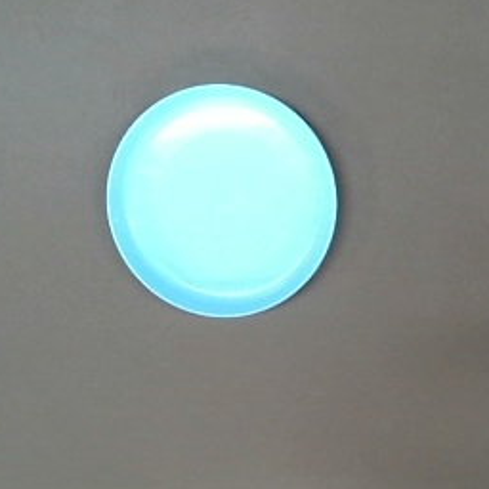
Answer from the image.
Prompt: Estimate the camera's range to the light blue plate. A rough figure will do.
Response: about 60 centimeters

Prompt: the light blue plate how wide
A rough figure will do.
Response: about 18 centimeters

